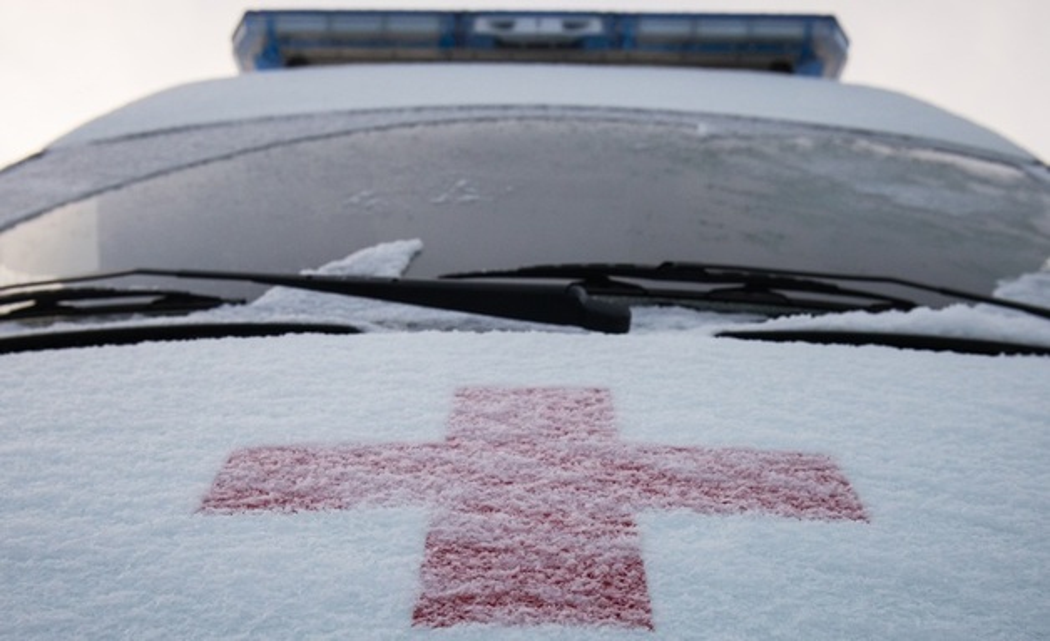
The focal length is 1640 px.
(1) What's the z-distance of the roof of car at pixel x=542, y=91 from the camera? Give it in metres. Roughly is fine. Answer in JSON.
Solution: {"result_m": 2.13}
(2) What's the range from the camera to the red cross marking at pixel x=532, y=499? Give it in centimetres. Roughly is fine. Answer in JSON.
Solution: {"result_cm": 130}
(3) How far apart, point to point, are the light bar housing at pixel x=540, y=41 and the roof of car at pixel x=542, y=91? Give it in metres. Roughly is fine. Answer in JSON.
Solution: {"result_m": 0.85}
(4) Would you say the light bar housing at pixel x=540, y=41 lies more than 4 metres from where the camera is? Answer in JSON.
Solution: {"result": false}
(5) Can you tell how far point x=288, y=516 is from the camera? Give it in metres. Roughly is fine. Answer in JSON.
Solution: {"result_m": 1.30}
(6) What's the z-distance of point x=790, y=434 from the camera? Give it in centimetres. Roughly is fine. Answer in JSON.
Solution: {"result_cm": 138}
